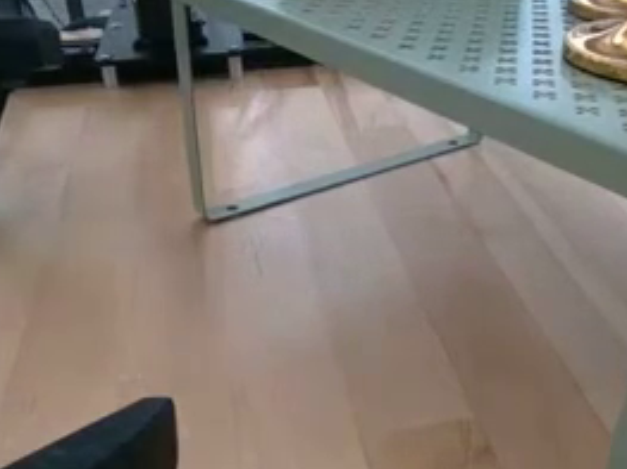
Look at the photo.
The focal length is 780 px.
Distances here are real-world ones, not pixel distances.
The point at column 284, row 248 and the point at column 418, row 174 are 0.121 metres apart.
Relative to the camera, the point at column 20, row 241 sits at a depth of 0.449 metres.
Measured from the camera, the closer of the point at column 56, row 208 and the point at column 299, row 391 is the point at column 299, row 391.
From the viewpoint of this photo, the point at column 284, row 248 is 0.428 metres away.
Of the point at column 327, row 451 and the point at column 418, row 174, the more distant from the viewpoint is the point at column 418, row 174.
